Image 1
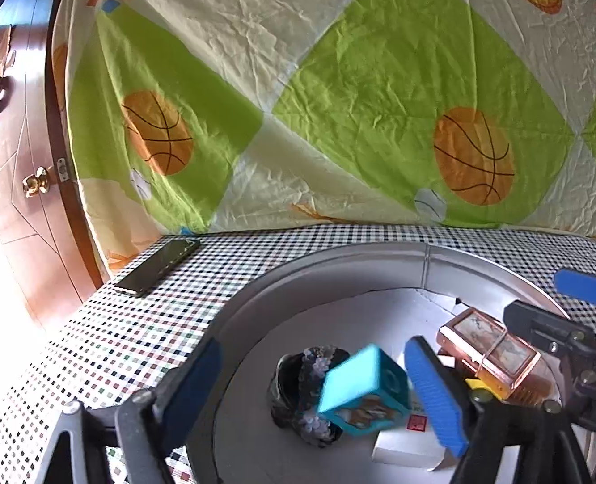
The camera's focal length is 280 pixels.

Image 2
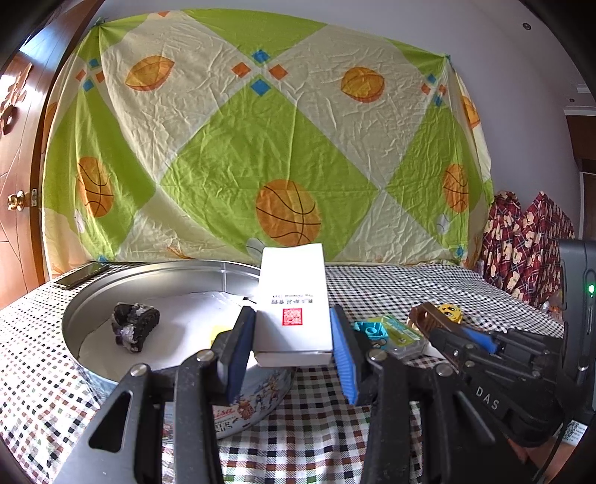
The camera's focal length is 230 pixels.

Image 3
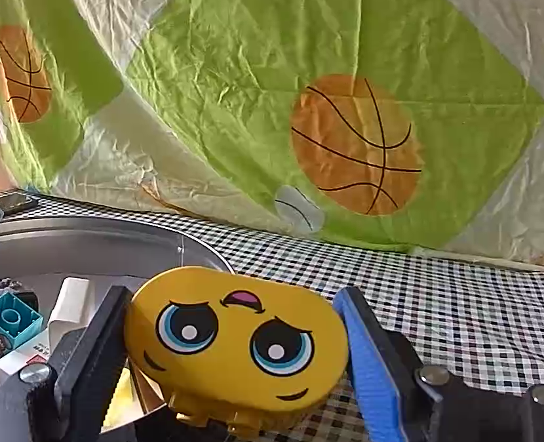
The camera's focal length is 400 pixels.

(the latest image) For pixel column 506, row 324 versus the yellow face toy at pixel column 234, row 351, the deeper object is pixel column 506, row 324.
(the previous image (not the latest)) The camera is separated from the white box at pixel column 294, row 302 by 4.9 inches.
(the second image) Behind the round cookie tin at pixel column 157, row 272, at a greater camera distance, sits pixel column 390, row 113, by 7.2 inches.
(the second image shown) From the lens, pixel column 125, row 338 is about 7.2 inches away.
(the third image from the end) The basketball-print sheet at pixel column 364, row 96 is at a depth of 13.2 inches.
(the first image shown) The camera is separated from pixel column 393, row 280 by 10.3 inches.
